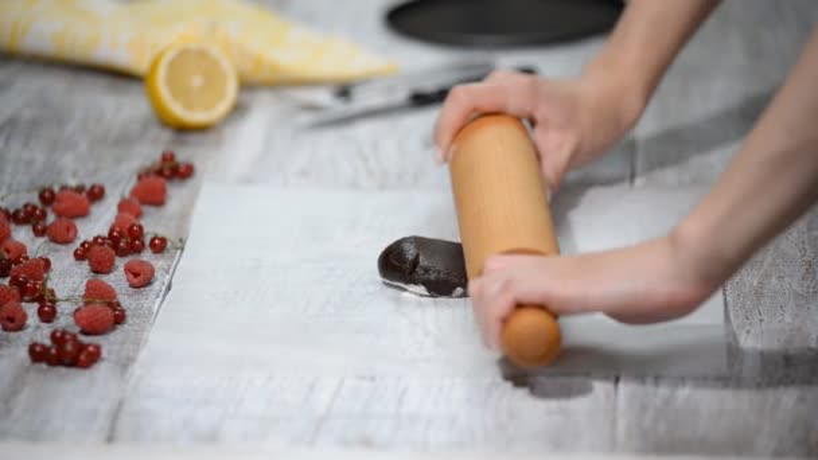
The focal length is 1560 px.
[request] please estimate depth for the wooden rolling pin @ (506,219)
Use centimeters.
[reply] 90 centimeters
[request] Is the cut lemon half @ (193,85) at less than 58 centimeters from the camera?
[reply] No
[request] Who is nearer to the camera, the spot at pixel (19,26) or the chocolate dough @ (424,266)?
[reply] The chocolate dough @ (424,266)
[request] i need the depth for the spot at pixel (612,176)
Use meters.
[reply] 1.13 meters
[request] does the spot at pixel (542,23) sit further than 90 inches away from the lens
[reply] No
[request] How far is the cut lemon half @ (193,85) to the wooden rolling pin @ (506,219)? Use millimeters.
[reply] 412 millimeters
